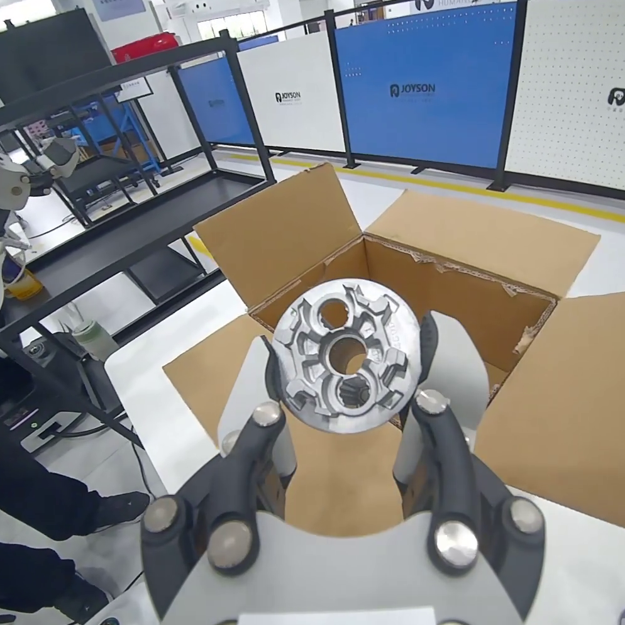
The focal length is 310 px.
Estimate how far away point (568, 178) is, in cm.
190.4
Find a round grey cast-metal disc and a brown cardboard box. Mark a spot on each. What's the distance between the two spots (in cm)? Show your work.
Round grey cast-metal disc: pixel (329, 396), depth: about 11.8 cm
Brown cardboard box: pixel (577, 428), depth: about 20.5 cm
Difference in the image plane: about 16.9 cm
Depth difference = 20.5 - 11.8 = 8.7 cm
Total distance = sqrt(difference in the image plane^2 + depth difference^2) = sqrt(16.9^2 + 8.7^2) = 19.0 cm
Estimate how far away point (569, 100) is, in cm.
162.5
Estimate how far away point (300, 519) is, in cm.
22.4
